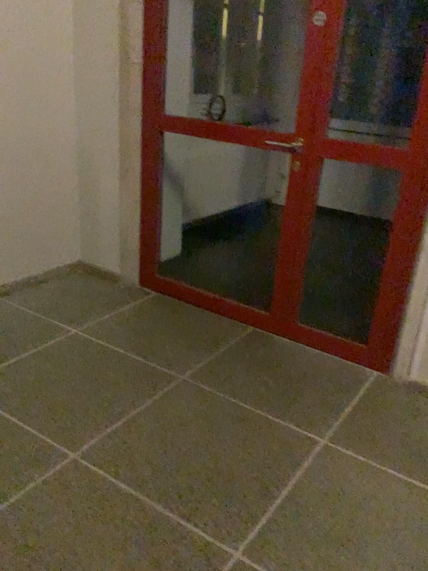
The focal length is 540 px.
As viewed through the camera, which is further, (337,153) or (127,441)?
(337,153)

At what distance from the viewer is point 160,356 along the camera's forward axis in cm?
275

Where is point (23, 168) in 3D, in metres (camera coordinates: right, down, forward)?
(-1.12, -0.69, 3.18)

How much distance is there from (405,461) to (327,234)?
293 cm

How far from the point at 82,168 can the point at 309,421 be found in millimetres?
2166

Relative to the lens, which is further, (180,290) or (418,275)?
(180,290)

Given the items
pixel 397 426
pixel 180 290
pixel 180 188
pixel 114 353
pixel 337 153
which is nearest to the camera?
pixel 397 426

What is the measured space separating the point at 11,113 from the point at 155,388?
175 centimetres

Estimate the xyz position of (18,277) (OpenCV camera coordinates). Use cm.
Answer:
(-122, -5, 337)

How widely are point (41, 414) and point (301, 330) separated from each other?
1388mm

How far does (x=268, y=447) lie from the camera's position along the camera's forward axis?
2143mm

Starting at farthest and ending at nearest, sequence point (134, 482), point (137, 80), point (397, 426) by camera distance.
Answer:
point (137, 80), point (397, 426), point (134, 482)

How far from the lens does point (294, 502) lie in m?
1.88

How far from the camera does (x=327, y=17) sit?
235 centimetres

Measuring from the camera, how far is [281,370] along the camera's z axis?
2689 mm

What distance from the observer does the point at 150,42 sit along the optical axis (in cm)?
286

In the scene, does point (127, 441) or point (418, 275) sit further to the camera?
point (418, 275)

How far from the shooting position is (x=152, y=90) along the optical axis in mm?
2953

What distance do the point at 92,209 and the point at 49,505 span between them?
6.97 ft

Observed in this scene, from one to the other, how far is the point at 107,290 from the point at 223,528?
6.42ft

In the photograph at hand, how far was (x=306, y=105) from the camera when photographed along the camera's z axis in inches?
98.9

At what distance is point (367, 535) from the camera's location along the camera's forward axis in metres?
1.78

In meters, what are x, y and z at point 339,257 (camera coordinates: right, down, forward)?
(1.01, -0.23, 4.30)
